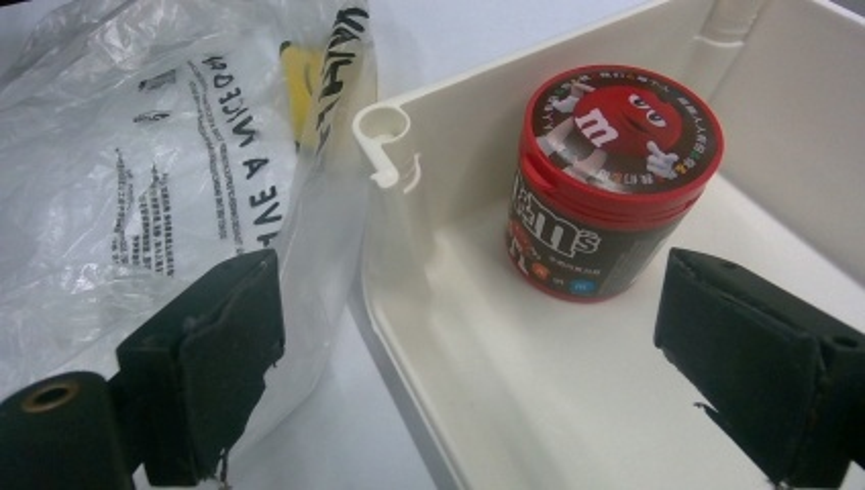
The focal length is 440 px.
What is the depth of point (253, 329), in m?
0.080
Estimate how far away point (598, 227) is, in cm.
14.5
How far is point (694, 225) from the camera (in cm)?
21.2
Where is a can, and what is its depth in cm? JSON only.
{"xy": [621, 137], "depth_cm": 14.1}
